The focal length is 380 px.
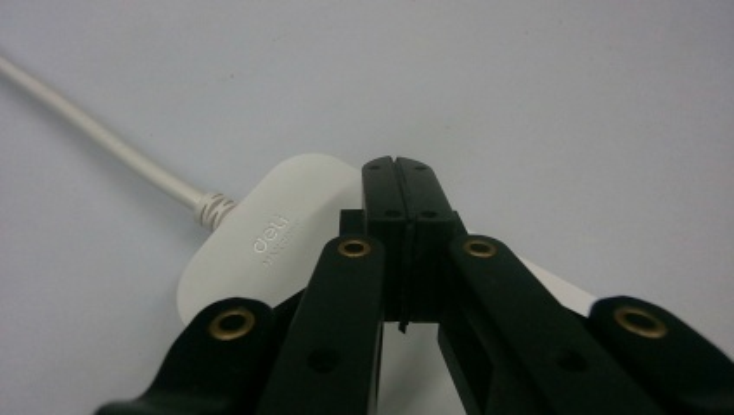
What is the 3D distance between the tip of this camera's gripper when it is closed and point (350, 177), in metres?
0.020

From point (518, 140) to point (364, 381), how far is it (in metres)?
0.156

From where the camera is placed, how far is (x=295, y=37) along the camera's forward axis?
0.204 meters

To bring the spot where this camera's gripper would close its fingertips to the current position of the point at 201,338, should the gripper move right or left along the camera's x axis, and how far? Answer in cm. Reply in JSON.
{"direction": "left", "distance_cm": 3.0}

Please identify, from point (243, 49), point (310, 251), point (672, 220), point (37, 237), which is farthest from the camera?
point (243, 49)

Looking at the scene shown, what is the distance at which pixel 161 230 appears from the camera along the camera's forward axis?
144 mm

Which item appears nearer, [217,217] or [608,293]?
[217,217]

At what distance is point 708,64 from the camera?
213 millimetres

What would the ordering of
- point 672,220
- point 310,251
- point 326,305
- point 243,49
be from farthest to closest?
point 243,49 > point 672,220 > point 310,251 > point 326,305

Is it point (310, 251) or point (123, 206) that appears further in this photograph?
point (123, 206)

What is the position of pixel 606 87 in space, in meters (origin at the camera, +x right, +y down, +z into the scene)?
(0.128, -0.064, 0.199)

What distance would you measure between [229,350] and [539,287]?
5.2cm

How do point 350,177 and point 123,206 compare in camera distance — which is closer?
point 350,177

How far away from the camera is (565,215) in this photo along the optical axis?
0.158 meters

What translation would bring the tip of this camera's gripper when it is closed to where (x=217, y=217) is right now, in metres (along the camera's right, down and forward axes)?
(-0.053, 0.008, 0.014)

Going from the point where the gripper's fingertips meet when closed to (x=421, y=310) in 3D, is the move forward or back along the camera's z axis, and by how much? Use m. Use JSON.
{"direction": "back", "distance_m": 0.020}

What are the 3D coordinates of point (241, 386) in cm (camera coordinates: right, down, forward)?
(-1.7, 2.4, 5.1)

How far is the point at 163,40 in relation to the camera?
197mm

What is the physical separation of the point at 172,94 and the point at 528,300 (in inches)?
7.13

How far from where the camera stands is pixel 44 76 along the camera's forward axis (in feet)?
0.591

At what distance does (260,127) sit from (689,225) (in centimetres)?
19.2

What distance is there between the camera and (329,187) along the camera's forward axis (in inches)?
4.78

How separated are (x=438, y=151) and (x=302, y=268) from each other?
0.092 m

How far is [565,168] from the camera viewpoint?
0.170m

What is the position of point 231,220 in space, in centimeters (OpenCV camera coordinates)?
(-4.1, 0.4, 11.3)

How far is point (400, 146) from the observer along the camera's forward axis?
171 mm

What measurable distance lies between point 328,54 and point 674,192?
0.178 meters
